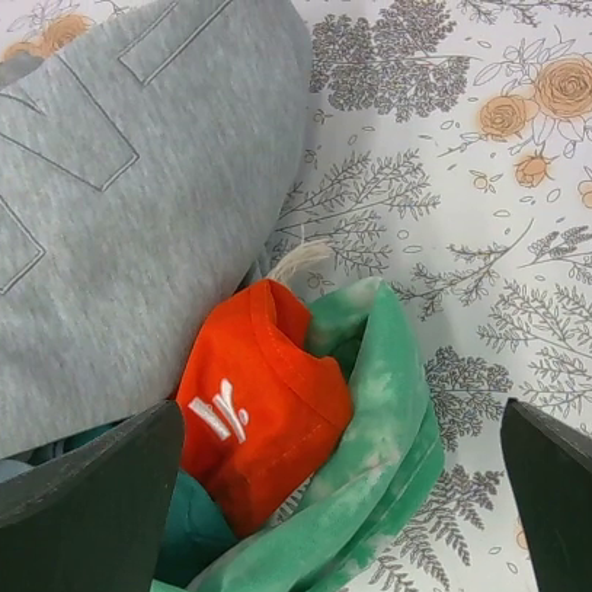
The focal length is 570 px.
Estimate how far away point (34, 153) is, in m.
0.237
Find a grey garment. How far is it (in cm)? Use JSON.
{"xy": [61, 262], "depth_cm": 23.9}
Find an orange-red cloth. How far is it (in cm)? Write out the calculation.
Location: (268, 408)
Edge pixels: (195, 344), (318, 468)
Apparent span = sqrt((318 - 195)**2 + (468 - 344)**2) = 175 px
Real span ~ 7.9 cm
Distance = focal length * real span / apparent span = 570 * 7.9 / 175 = 25.7 cm
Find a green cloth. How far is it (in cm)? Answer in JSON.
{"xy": [381, 473], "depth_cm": 24.7}
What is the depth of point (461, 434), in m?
0.322
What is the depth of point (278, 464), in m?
0.255
